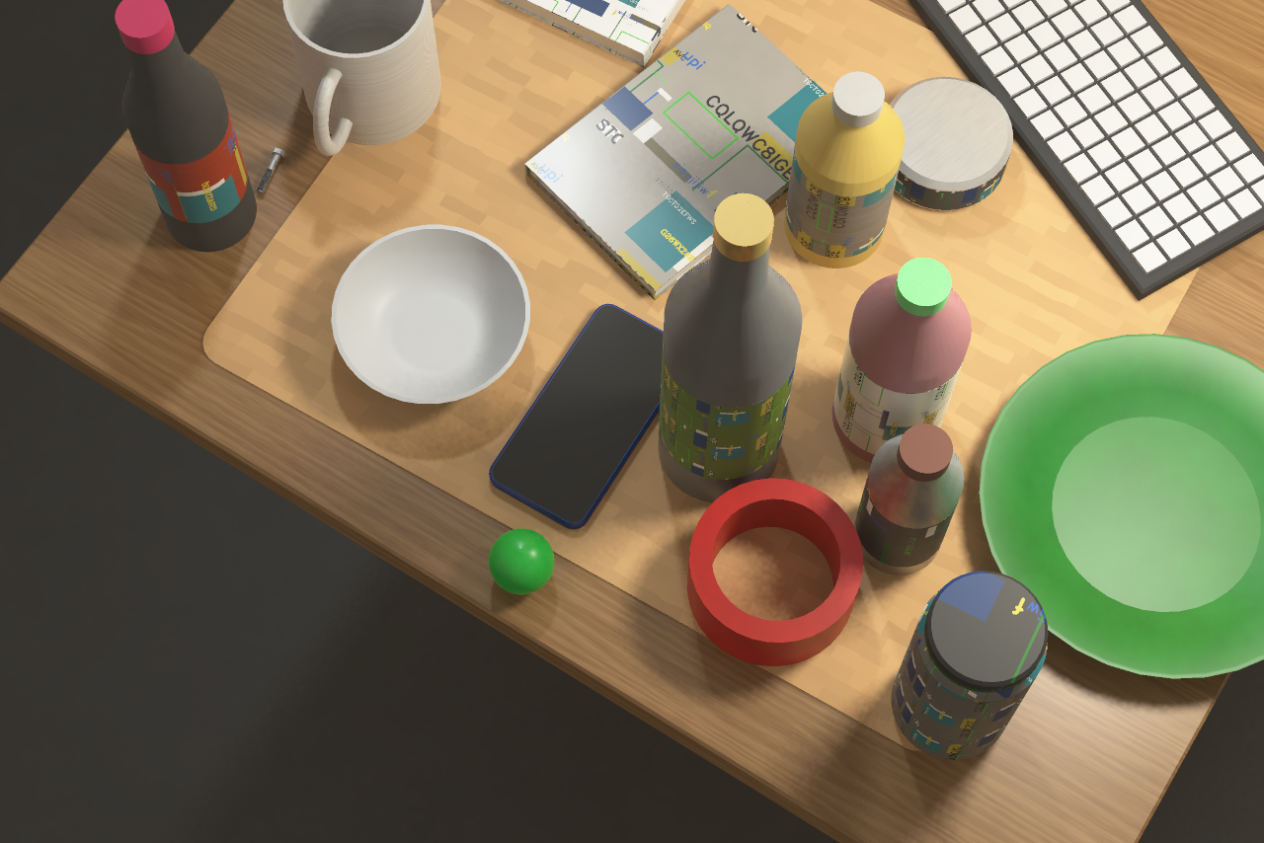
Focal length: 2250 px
distance camera to the bottle located at (908,499): 1.28 m
the bowl located at (431,314) distance from lens: 1.43 m
depth gap pixel (113,116) vs the mug located at (368,81): 1.13 m
range to pixel (349,69): 1.40 m
